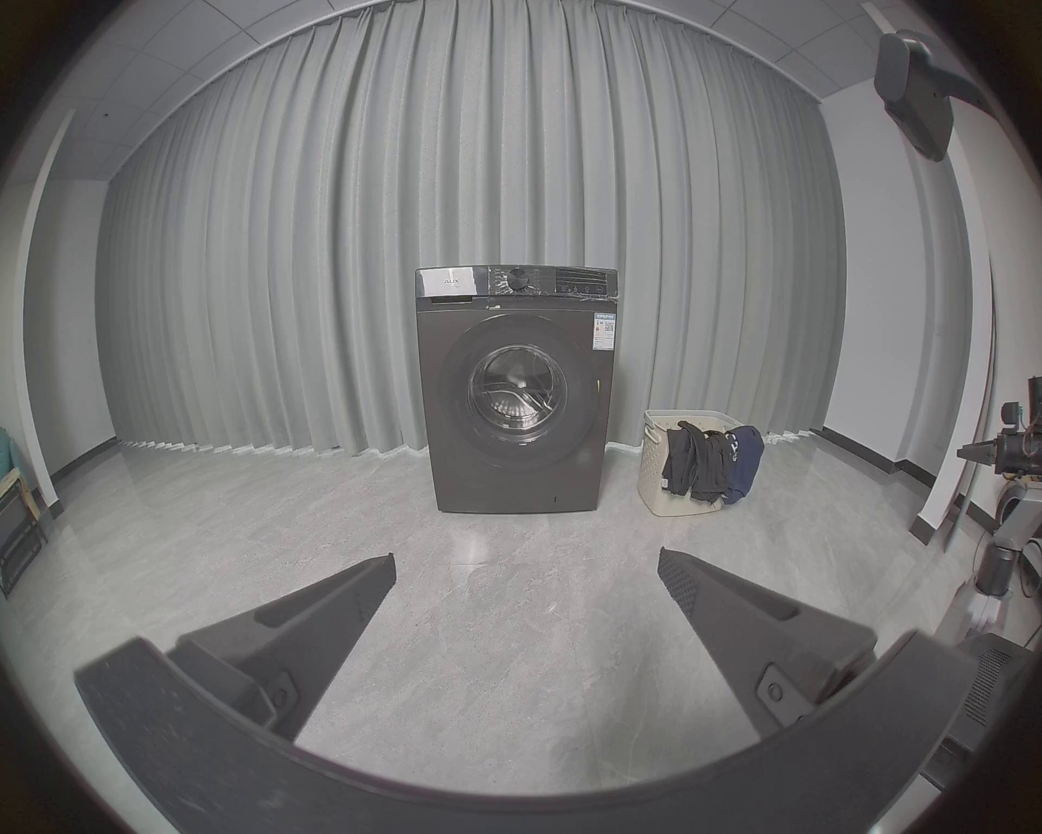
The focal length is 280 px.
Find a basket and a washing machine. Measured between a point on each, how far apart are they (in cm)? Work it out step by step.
Basket: pixel (660, 499), depth: about 93.6 cm
Washing machine: pixel (515, 340), depth: about 77.3 cm
Difference across the image: about 73.2 cm
Depth difference = 93.6 - 77.3 = 16.3 cm
Total distance = sqrt(difference across the image^2 + depth difference^2) = sqrt(73.2^2 + 16.3^2) = 75.0 cm
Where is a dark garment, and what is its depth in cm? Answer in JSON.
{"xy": [747, 444], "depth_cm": 80.6}
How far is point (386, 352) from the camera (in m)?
1.33
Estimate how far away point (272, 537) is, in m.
0.77
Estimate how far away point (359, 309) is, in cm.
118.9
